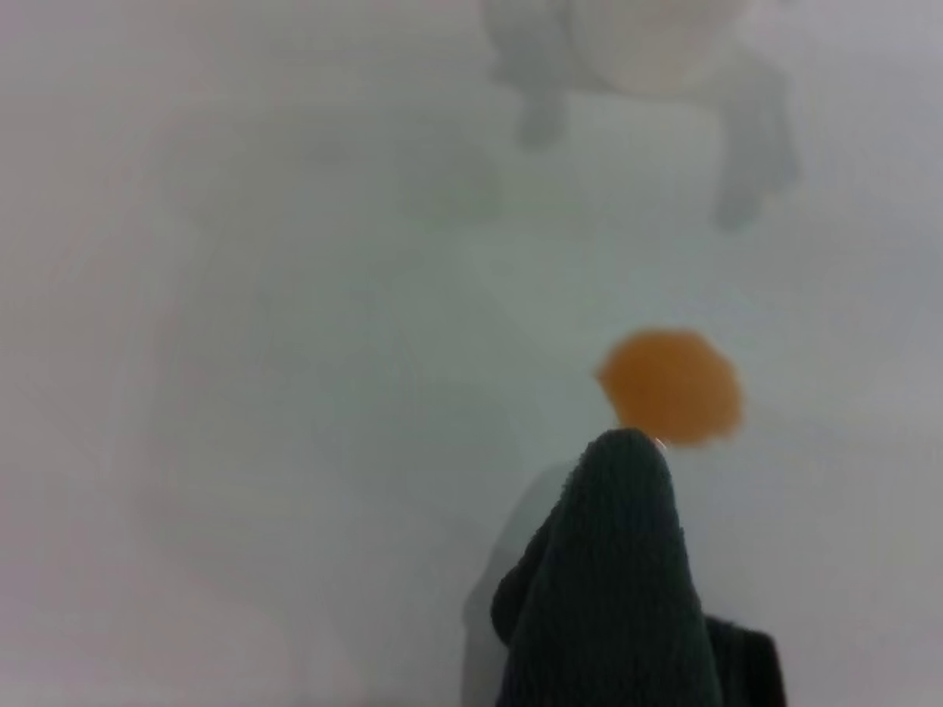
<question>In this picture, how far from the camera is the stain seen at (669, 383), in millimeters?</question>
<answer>around 261 mm</answer>
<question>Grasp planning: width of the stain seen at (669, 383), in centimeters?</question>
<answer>around 4.0 cm</answer>
